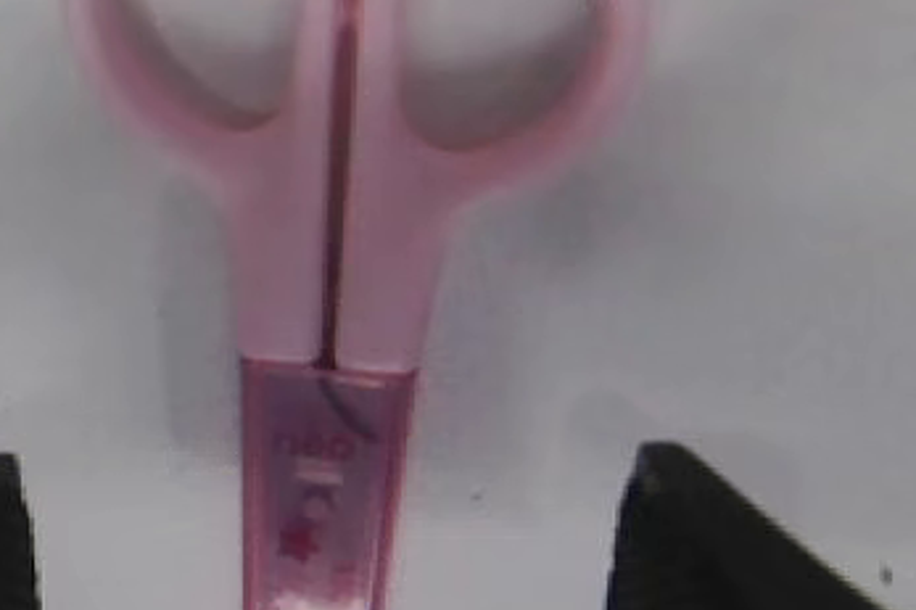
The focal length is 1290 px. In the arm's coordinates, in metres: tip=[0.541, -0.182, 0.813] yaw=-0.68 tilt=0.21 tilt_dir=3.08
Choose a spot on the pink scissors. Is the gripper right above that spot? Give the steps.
Pink scissors: at (336, 196)
Spot straight below the gripper: (337, 383)
Gap right in the image ≈ -0.002 m
Gap up in the image ≈ 0.018 m
Image right, in the arm's axes = (cos(yaw), sin(yaw)) = (cos(-0.68), sin(-0.68)) = (0.778, -0.629)
Image up, in the arm's axes = (-sin(yaw), cos(yaw)) = (0.629, 0.778)
Move = gap right × image right + gap up × image up = -0.002 × (0.778, -0.629) + 0.018 × (0.629, 0.778) = (0.010, 0.015) m
Goal = tip + move = (0.541, -0.182) + (0.010, 0.015) = (0.551, -0.167) m
Distance to move = √(0.010² + 0.015²) = 0.018 m
Lined up (within 0.02 m)? 0.018 < 0.02, so yes
